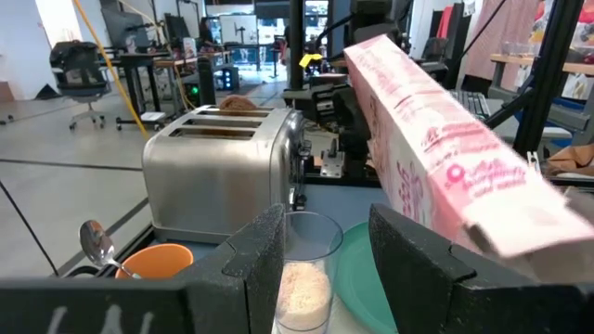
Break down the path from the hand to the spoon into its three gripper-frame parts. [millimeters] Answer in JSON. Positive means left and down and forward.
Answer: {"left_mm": 225, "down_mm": 121, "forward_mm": 167}
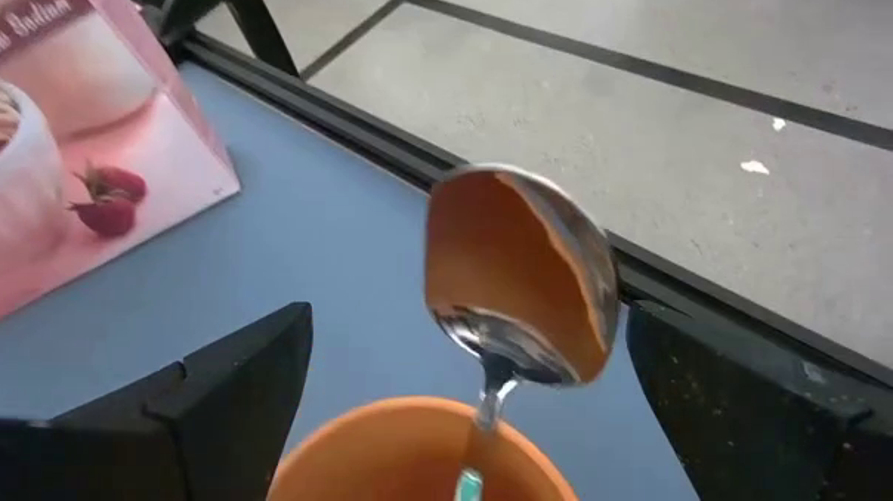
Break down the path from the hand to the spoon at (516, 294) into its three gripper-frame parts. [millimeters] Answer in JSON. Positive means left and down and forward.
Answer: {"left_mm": -7, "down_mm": -15, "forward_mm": -17}
